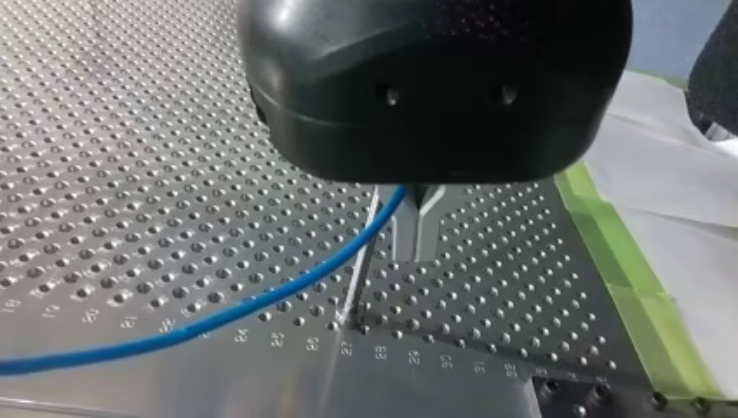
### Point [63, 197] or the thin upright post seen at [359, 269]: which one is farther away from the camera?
point [63, 197]

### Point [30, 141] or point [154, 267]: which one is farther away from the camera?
point [30, 141]

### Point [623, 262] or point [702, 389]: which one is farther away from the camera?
point [623, 262]

